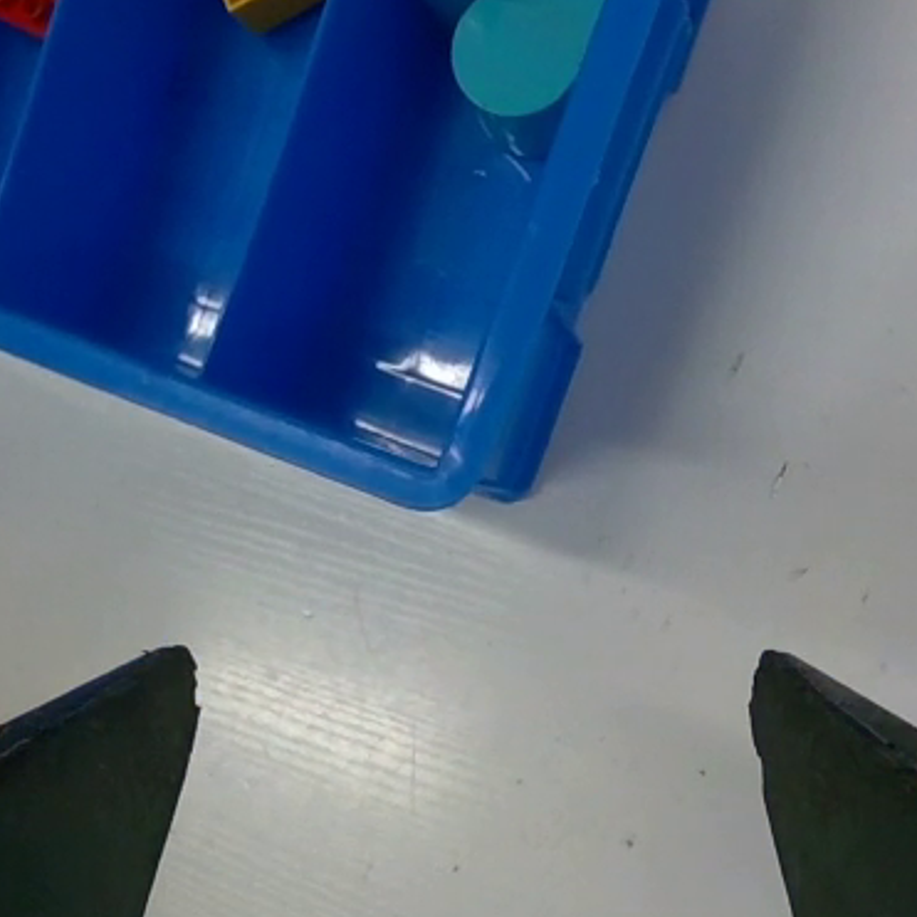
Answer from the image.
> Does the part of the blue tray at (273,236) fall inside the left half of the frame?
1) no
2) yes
2
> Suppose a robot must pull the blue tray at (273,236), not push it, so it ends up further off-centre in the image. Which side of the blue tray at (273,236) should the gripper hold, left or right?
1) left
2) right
1
